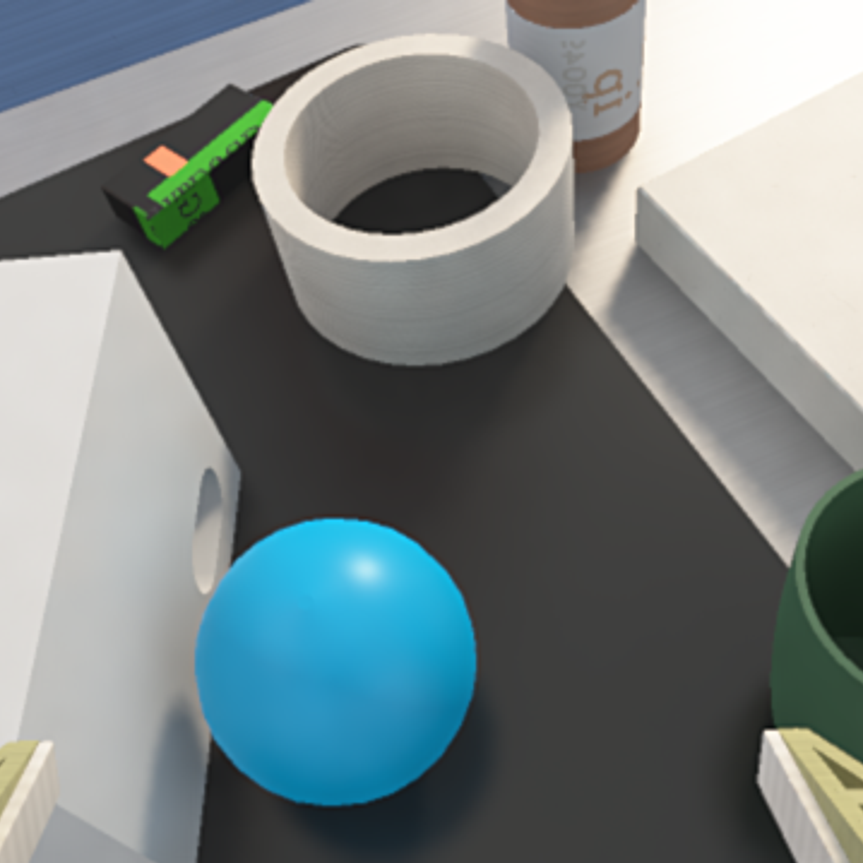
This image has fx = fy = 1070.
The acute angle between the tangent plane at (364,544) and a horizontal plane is 39 degrees.
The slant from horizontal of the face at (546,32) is 90 degrees.
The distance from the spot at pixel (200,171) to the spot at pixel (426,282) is 11 centimeters.
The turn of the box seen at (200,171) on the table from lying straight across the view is 49 degrees.
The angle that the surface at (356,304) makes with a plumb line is 0 degrees.
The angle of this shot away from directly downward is 33 degrees.
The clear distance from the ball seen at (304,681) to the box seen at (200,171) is 15 centimeters.
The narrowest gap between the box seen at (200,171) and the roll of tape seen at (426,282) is 3 centimeters.
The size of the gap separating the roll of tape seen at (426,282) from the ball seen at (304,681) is 7 centimeters.
